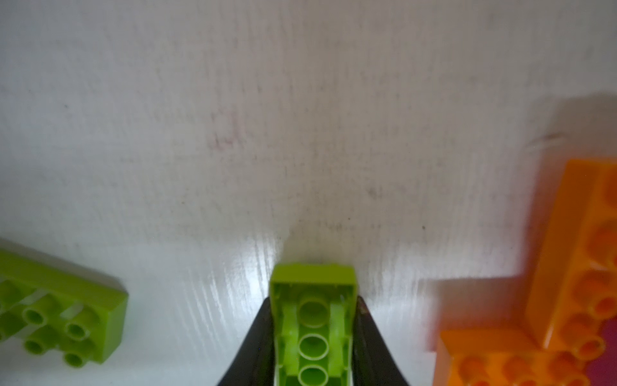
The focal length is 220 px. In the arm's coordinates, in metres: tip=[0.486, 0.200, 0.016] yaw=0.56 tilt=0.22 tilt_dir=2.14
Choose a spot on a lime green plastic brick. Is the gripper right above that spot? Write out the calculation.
Lime green plastic brick: pixel (312, 334)
Going straight down, the gripper lands at: (315, 312)
Offset right in the image ≈ -0.001 m
Offset up in the image ≈ 0.002 m
Image right, in the arm's axes = (cos(yaw), sin(yaw)) = (cos(0.56), sin(0.56)) = (0.847, 0.531)
Image up, in the arm's axes = (-sin(yaw), cos(yaw)) = (-0.531, 0.847)
Move = offset right · image right + offset up · image up = -0.001 · (0.847, 0.531) + 0.002 · (-0.531, 0.847) = (-0.002, 0.001) m
New position = tip + move = (0.486, 0.200) + (-0.002, 0.001) = (0.484, 0.201) m
Length of the move = √((-0.002)² + 0.001²) = 0.002 m
Lined up (within 0.02 m)? 0.002 < 0.02, so yes
